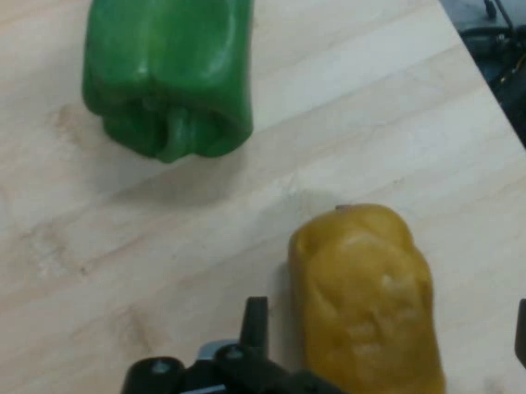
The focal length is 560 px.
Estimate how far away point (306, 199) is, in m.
0.264
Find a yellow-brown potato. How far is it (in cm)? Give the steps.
Position in the image: (361, 278)
Edge pixels: (301, 315), (431, 298)
Apparent span = sqrt((431 - 301)^2 + (315 - 298)^2) = 131 px
Actual span ≈ 5.0 cm
Distance from the camera = focal length * actual span / apparent span = 560 * 5.0 / 131 = 21.4 cm
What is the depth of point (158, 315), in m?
0.248
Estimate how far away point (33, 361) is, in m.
0.240
